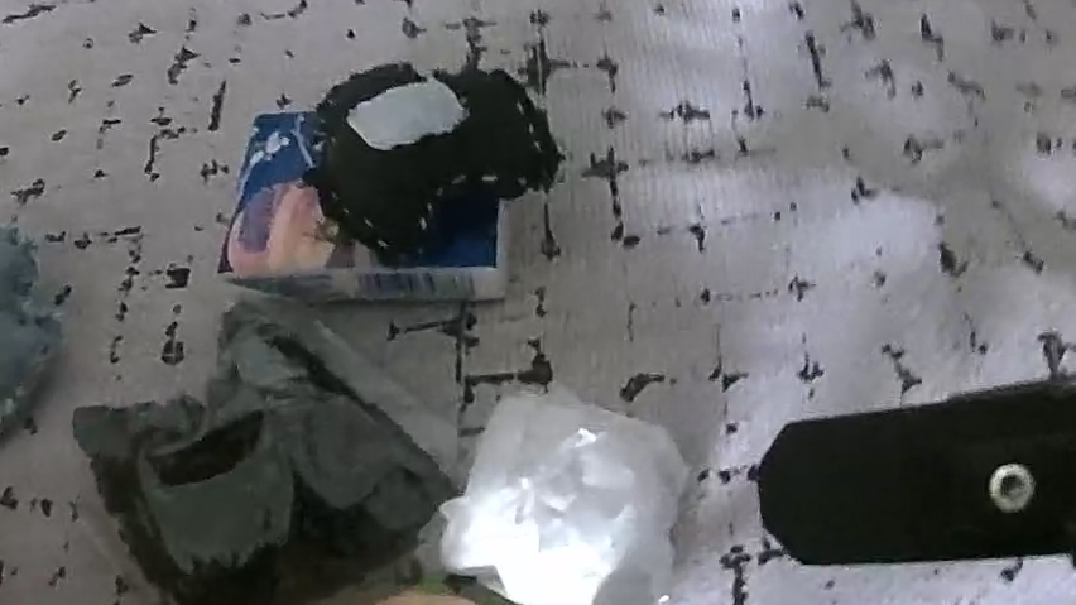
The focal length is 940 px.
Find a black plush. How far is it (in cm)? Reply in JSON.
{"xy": [437, 166], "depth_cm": 20.4}
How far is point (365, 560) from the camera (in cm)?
20.3
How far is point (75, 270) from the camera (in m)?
0.268
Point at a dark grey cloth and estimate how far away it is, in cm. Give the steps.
Position in the image: (254, 488)
Opposite edges: (131, 554), (363, 401)
Size in the image = sqrt((363 - 131)^2 + (554 - 401)^2) = 278 px
Real size: about 6.1 cm
Distance from the camera = focal length * real size / size in the image = 940 * 6.1 / 278 = 20.6 cm
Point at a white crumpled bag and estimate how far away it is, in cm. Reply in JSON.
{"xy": [570, 507], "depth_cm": 16.6}
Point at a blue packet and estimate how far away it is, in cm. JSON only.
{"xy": [292, 229], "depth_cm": 22.7}
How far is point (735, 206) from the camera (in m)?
0.217
